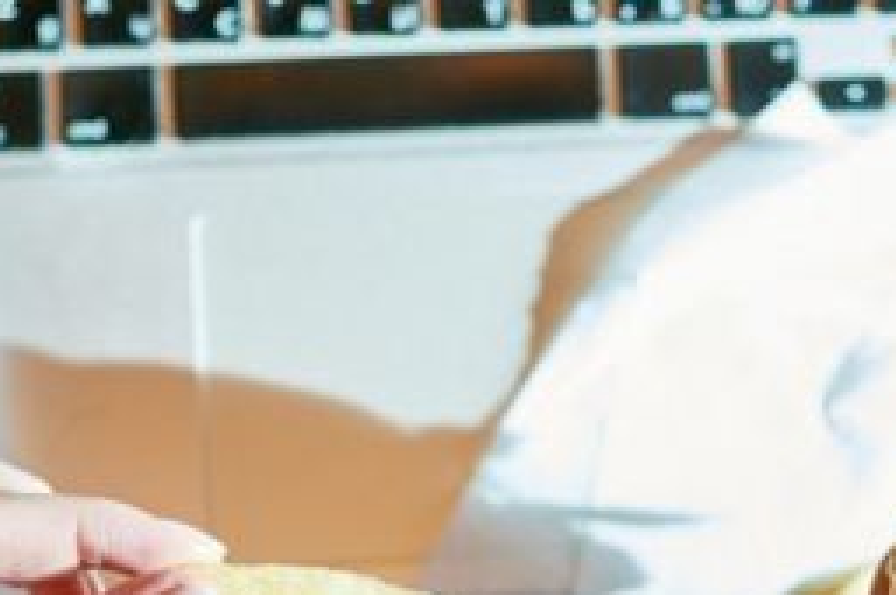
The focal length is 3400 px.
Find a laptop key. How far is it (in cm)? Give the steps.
Position in the image: (386, 92)
Endpoints: (176, 103), (600, 82)
Apparent span = sqrt((600 - 176)**2 + (103 - 82)**2) = 425 px
Actual span ~ 10.0 cm
Distance from the camera = focal length * actual span / apparent span = 3400 * 10.0 / 425 = 80.0 cm
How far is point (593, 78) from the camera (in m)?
0.802
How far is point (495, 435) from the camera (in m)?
0.810
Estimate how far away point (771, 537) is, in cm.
81.9
